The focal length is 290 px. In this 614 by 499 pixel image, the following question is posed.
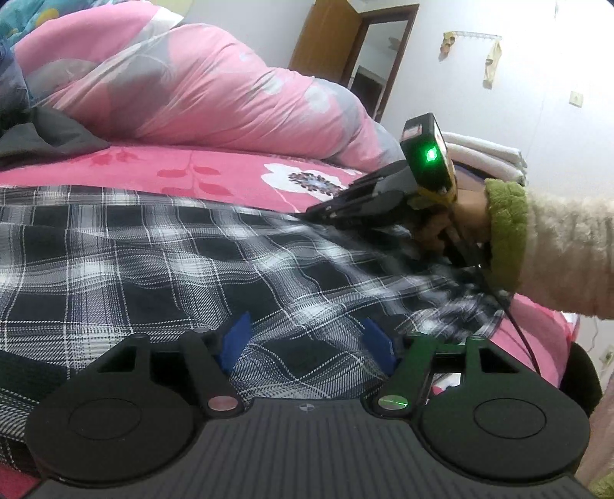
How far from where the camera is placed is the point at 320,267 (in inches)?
8.37

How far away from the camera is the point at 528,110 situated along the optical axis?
1091 millimetres

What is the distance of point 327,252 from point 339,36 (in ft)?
8.900

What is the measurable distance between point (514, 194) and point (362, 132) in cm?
75.8

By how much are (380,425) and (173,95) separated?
58.7 cm

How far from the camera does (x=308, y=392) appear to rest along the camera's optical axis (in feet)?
0.370

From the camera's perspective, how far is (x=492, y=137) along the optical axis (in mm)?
1294

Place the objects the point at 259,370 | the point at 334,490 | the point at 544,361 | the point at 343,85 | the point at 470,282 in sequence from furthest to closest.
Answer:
1. the point at 343,85
2. the point at 470,282
3. the point at 544,361
4. the point at 259,370
5. the point at 334,490

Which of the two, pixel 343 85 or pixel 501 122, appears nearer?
pixel 501 122

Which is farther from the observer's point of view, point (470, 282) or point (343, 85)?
point (343, 85)

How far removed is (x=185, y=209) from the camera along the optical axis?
0.229 m

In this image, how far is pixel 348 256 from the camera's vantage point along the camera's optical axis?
0.806 feet

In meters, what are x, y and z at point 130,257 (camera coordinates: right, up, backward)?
(-0.104, -0.003, -0.145)

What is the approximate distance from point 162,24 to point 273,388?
0.653m

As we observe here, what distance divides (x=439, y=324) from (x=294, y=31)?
2740 mm

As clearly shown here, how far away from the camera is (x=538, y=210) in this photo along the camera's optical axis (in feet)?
0.770

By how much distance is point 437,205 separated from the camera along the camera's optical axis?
264 millimetres

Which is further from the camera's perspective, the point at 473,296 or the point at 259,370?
the point at 473,296

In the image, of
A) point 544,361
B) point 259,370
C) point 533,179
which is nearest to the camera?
point 259,370

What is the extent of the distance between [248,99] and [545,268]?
0.612 m

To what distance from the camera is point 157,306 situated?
12.6cm

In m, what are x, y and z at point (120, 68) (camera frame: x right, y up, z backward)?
(-0.338, 0.328, -0.353)

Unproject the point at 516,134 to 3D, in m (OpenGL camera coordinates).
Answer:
(1.137, 0.642, -1.172)
